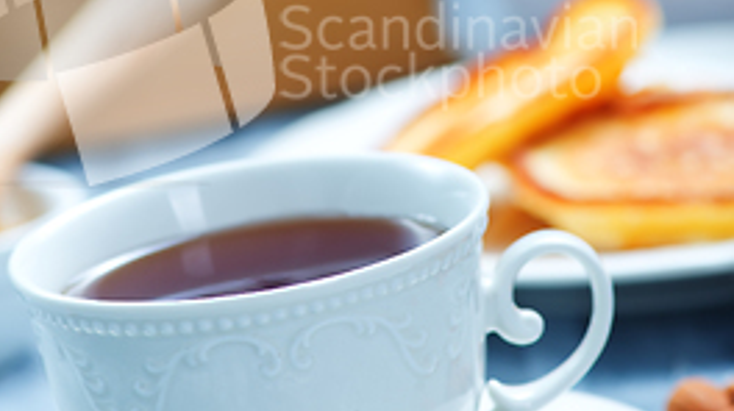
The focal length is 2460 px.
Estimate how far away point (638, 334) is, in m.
0.59
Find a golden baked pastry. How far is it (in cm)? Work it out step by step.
Pixel: (537, 79)
Edges: (393, 151), (654, 4)
Size in pixels = sqrt((654 - 393)^2 + (151 - 4)^2) = 300 px
Real size ≈ 8.2 cm
Depth = focal length * real size / size in pixels = 2460 * 8.2 / 300 = 67.2 cm
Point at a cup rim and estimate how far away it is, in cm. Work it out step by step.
Pixel: (243, 298)
Edges: (15, 276), (487, 198)
Size in pixels = sqrt((487 - 15)^2 + (276 - 198)^2) = 478 px
Real size ≈ 8.7 cm
Depth = focal length * real size / size in pixels = 2460 * 8.7 / 478 = 44.8 cm
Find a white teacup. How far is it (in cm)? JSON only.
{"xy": [290, 381], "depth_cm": 44.4}
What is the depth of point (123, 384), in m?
0.45
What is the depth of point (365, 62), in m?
0.89
